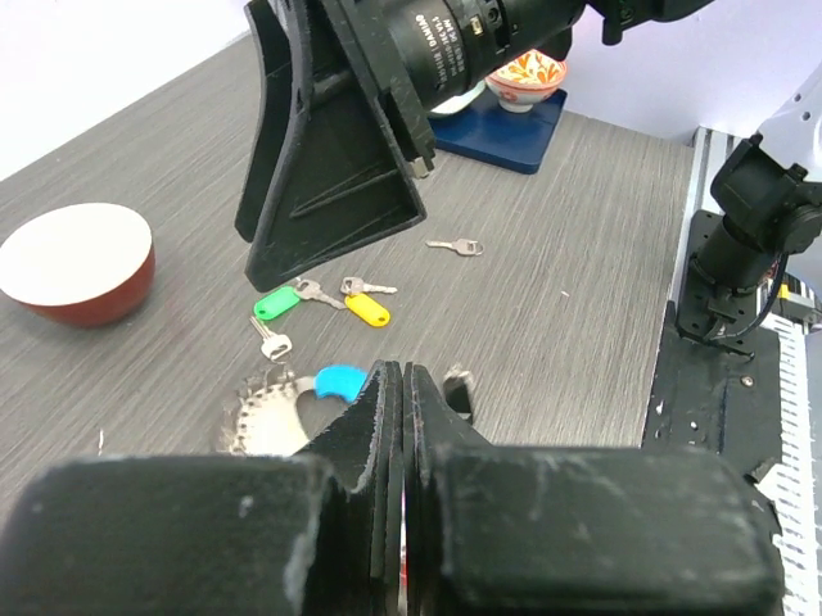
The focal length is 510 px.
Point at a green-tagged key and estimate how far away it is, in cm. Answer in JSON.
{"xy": [284, 298], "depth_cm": 46.4}
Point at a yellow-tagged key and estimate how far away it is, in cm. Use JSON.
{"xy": [361, 304], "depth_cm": 46.7}
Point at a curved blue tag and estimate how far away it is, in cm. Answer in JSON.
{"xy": [341, 381], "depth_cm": 41.1}
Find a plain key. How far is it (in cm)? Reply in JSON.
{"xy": [464, 247], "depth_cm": 52.8}
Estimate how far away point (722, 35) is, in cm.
63.4
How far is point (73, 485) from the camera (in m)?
0.032
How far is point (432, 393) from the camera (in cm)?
11.4
